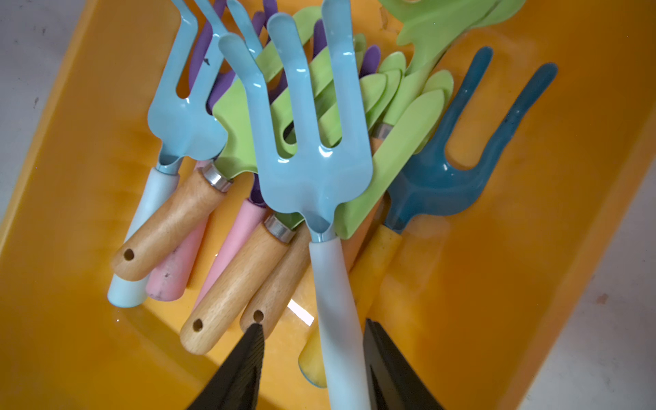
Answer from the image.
To center the light blue hand rake at [312, 170] on the tool axis, the gripper moves 0.5 centimetres left and 4.5 centimetres up.
Moving straight along its axis, the tool tip reaches the level of the light blue hand rake at [312, 170] after 6.4 centimetres.
